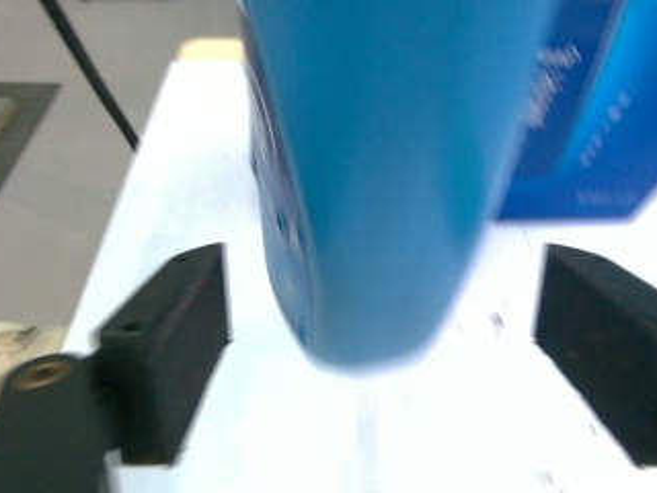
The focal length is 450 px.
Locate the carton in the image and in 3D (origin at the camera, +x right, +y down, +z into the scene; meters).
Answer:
(602,114), at (0.159, -0.077, 0.254)

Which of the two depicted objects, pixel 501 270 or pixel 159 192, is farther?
pixel 159 192

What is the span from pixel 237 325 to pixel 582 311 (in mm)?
217

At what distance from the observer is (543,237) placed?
322 millimetres

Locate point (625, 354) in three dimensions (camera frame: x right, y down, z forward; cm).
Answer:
(4.8, 1.7, 7.0)

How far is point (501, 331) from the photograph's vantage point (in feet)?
0.893

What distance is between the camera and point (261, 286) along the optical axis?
0.942ft

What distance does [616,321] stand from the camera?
7.2 cm

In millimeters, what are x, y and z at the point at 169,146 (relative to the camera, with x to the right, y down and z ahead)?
(-131, -82, 372)

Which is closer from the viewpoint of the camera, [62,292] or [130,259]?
[130,259]

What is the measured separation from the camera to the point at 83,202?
89.8 cm

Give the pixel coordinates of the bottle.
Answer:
(378,155)

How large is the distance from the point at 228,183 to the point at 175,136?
0.078 meters

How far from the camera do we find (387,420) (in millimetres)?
237

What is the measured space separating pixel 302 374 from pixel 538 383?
0.135 metres

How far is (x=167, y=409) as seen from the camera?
2.83 inches

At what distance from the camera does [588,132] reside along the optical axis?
0.264 meters

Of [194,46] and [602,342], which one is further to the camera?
[194,46]

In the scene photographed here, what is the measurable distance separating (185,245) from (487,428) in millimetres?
219
